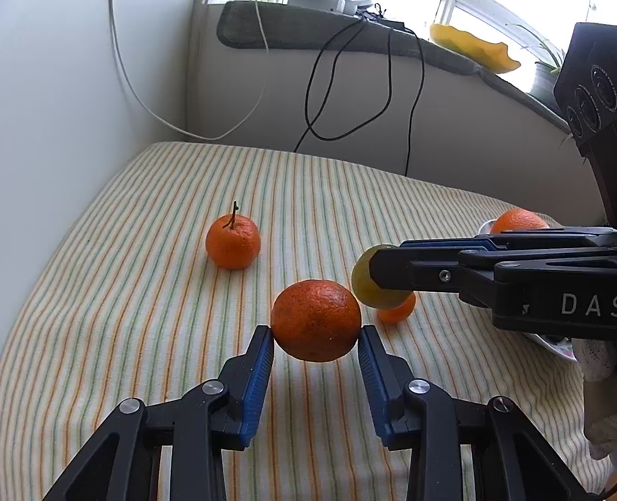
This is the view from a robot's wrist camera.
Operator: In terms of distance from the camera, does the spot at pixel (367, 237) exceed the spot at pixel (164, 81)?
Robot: No.
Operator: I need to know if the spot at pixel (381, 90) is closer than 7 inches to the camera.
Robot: No.
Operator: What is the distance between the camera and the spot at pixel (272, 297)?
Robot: 7.0 inches.
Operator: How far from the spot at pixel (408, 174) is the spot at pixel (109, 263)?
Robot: 19.5 inches.
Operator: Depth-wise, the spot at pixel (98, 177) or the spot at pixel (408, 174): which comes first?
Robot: The spot at pixel (98, 177).
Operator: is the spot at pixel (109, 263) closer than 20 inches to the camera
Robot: Yes.
